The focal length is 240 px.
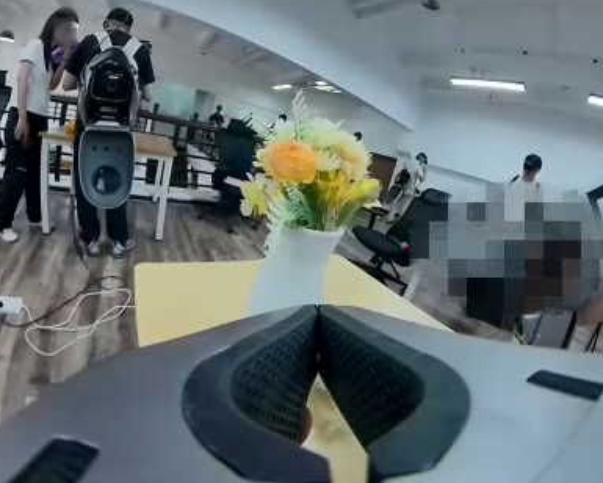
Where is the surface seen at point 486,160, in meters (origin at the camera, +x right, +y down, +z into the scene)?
(4.162, -1.647, 4.220)

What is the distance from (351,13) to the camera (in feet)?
9.516

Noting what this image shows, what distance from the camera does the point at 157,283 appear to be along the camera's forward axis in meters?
0.474

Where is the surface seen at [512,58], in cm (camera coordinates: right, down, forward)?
(380.2, -305.7, 246.8)

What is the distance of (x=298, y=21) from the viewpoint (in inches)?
103.23

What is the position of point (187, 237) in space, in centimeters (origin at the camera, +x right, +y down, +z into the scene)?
(-110.8, -1.1, 221.7)

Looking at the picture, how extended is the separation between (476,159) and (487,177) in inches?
19.90

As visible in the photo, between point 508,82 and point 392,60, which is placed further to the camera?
point 392,60

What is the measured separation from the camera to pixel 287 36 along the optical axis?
268.5 centimetres

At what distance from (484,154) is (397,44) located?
123.59 inches

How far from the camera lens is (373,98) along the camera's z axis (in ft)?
13.345

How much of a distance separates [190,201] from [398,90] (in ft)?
16.045

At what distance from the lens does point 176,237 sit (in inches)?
84.53

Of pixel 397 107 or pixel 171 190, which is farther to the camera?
pixel 397 107

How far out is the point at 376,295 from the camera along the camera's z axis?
2.240ft

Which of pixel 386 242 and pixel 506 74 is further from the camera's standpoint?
pixel 506 74

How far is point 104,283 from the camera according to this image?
1.370 m

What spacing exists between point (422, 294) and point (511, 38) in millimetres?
4294

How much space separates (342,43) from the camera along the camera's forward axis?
317.7 centimetres

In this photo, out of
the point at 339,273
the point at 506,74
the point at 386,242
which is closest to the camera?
the point at 339,273

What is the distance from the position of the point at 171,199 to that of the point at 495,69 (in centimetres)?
612.6

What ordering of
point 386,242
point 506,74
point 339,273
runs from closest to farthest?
point 339,273, point 386,242, point 506,74

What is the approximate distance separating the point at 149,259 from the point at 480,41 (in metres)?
5.549
